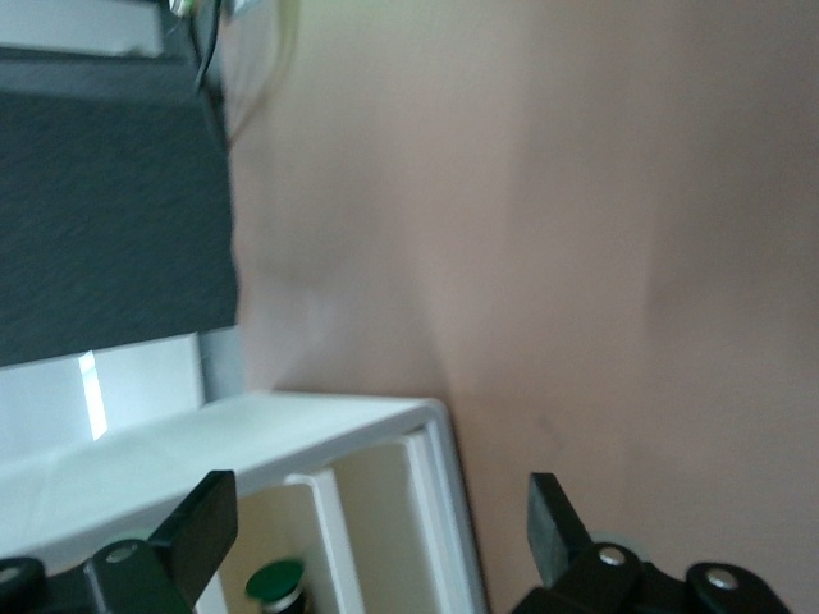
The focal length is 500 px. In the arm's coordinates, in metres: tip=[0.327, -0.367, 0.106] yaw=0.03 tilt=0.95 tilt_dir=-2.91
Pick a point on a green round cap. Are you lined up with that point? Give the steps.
Green round cap: pixel (275, 582)
Spot straight below the gripper: (591, 406)
Gap right in the image ≈ -0.150 m
Gap up in the image ≈ -0.150 m
Image right, in the arm's axes = (cos(yaw), sin(yaw)) = (cos(0.03), sin(0.03)) = (1.000, 0.030)
Image up, in the arm's axes = (-sin(yaw), cos(yaw)) = (-0.030, 1.000)
Move = gap right × image right + gap up × image up = -0.150 × (1.000, 0.030) + (-0.150) × (-0.030, 1.000) = (-0.145, -0.154) m
Goal = tip + move = (0.327, -0.367) + (-0.145, -0.154) = (0.182, -0.521) m
Length of the move = √((-0.145)² + (-0.154)²) = 0.212 m
Lined up (within 0.02 m)? 0.212 ≥ 0.02, so no
